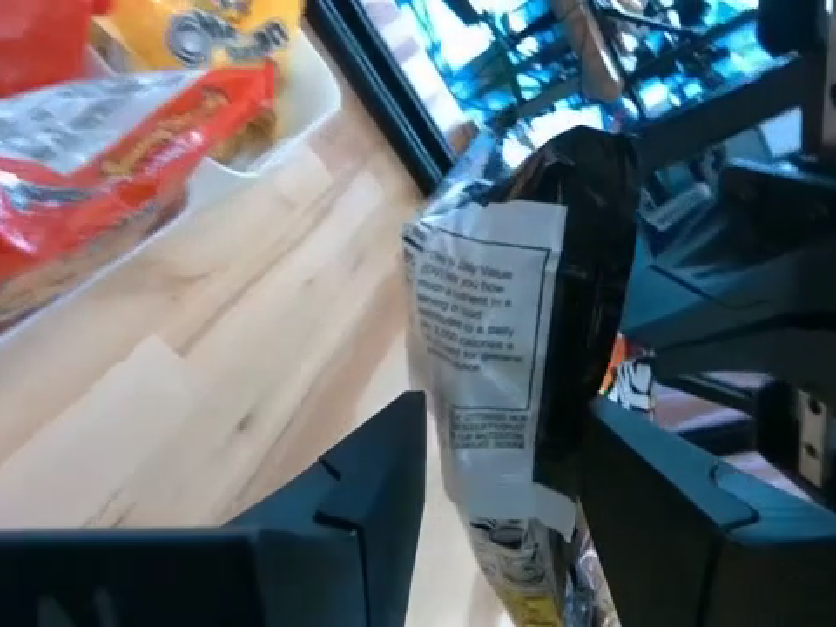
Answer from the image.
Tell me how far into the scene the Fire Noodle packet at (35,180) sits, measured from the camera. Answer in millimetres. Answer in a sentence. Along the camera's viewing axis, the Fire Noodle packet at (35,180) is 148 mm out.
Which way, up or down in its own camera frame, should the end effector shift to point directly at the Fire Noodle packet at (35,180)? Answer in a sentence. Aiming the end effector at the Fire Noodle packet at (35,180) requires, in the camera image, a move up.
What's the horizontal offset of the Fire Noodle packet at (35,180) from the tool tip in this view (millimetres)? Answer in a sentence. I need to move sideways to line up with the Fire Noodle packet at (35,180), and the move is 119 mm to the left.
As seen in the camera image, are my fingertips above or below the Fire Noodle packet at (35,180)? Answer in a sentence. The fingertips appear below the Fire Noodle packet at (35,180) in the camera image.
